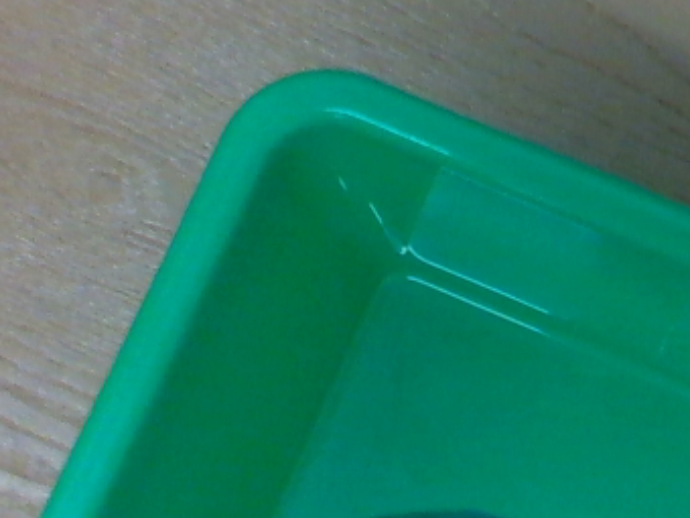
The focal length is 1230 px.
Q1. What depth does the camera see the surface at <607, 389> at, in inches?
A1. ~15.3 in.

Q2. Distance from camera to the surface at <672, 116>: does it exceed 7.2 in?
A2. Yes.

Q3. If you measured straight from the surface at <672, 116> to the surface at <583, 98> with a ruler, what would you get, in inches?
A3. ~1.2 in.

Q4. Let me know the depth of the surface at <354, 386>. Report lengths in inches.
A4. ~15.7 in.

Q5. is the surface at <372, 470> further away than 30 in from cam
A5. No.

